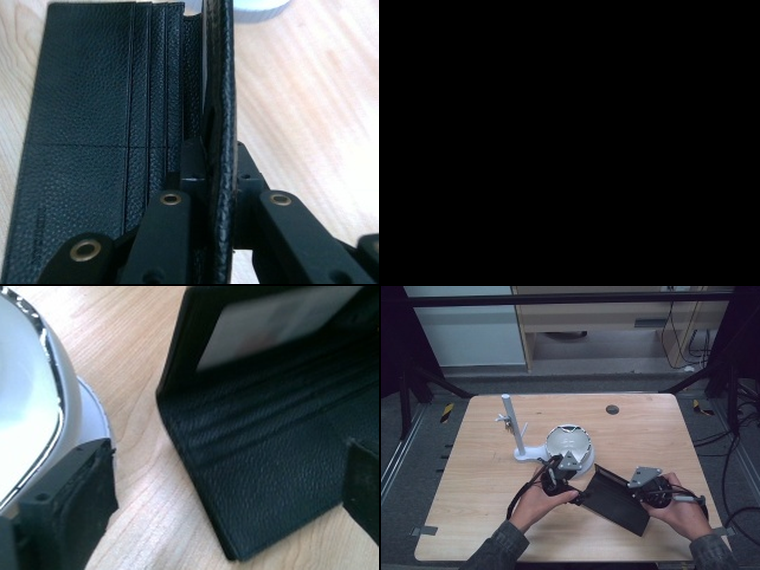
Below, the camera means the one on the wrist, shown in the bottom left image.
1. please estimate depth for the point at (1,427)
In mm, please. Return JSON.
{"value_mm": 187}
2. How far off is the point at (198,492) from whoever took this picture (mm)? Return JSON.
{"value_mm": 181}
3. From the viewpoint of this shot, is the point at (311,562) under 70 millimetres away? Return JSON.
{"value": false}
4. The point at (329,553) is less than 400 millimetres from camera, true? Return JSON.
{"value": true}
